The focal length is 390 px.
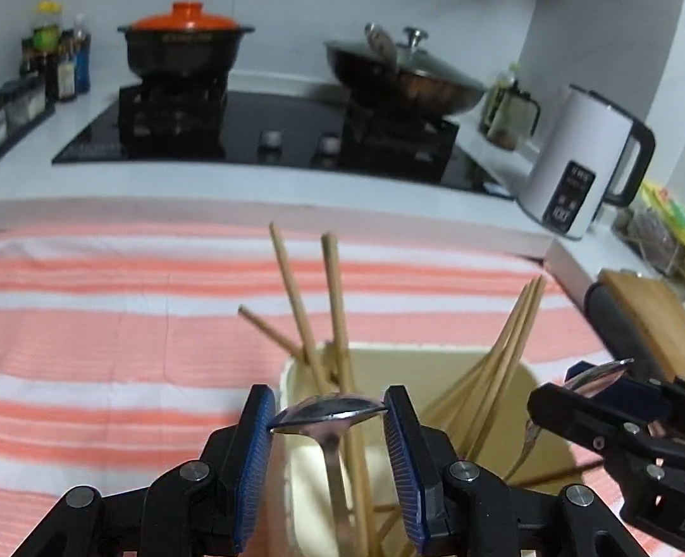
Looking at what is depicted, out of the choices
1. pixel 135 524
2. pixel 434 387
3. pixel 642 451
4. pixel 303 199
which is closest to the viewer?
pixel 135 524

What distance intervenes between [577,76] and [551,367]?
2.433 feet

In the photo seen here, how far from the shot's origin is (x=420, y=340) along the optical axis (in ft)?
1.310

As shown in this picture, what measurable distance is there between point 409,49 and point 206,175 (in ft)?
1.508

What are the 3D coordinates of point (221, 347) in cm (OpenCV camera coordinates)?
(-10.9, 6.2, 33.6)

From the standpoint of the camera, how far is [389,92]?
59.6cm

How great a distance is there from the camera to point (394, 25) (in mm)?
831

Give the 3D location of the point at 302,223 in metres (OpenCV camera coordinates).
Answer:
(-0.049, -0.067, 0.470)

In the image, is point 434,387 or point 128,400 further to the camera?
point 128,400

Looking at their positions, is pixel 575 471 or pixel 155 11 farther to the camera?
pixel 155 11

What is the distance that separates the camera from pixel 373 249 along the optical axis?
0.499m

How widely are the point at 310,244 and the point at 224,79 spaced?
1.361 ft

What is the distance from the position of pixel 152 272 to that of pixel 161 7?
736 mm

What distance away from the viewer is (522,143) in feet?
3.069

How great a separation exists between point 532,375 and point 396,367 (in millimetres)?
90

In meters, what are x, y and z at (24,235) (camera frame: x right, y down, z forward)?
(-0.396, -0.060, 0.368)

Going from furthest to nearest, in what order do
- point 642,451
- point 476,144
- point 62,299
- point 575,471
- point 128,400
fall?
point 476,144 → point 62,299 → point 128,400 → point 575,471 → point 642,451

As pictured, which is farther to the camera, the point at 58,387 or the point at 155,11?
the point at 155,11

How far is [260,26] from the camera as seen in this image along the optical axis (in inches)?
30.72

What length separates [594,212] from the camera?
569 mm

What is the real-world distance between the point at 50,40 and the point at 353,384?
909 millimetres

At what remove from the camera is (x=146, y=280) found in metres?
0.375

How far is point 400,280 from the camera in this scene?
0.468 metres
